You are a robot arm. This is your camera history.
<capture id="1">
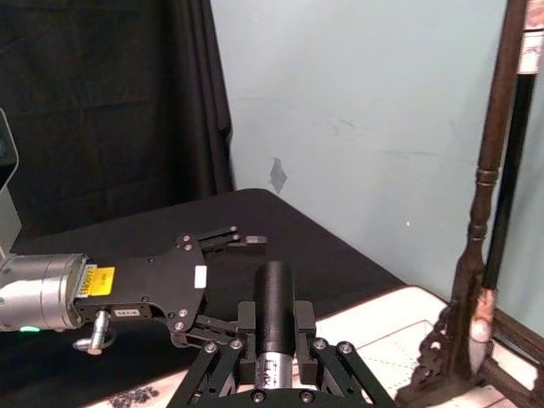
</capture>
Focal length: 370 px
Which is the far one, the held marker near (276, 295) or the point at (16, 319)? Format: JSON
{"value": "point at (16, 319)"}
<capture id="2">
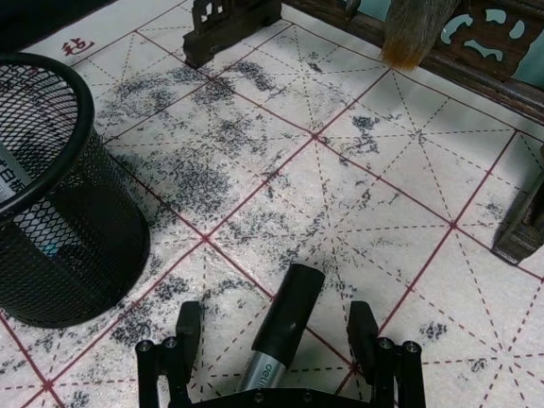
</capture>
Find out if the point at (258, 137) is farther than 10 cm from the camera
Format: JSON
{"value": true}
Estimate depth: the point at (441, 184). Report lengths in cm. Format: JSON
{"value_cm": 23.1}
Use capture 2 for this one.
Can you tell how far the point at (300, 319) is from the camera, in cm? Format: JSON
{"value_cm": 17.0}
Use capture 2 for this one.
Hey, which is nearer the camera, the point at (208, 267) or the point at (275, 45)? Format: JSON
{"value": "point at (208, 267)"}
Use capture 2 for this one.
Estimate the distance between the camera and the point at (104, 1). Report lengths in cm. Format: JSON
{"value_cm": 34.1}
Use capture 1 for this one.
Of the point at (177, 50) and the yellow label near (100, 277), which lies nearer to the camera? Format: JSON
{"value": "yellow label near (100, 277)"}
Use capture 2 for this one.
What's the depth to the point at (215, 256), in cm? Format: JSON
{"value_cm": 20.2}
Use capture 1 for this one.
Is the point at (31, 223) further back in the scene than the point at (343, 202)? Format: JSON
{"value": true}
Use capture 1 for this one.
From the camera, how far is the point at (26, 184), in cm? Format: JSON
{"value_cm": 78.3}
